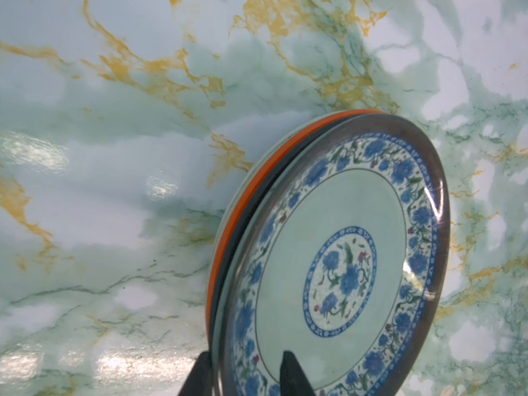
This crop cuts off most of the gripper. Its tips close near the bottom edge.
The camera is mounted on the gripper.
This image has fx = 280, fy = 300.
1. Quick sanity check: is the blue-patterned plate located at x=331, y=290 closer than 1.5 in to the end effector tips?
No.
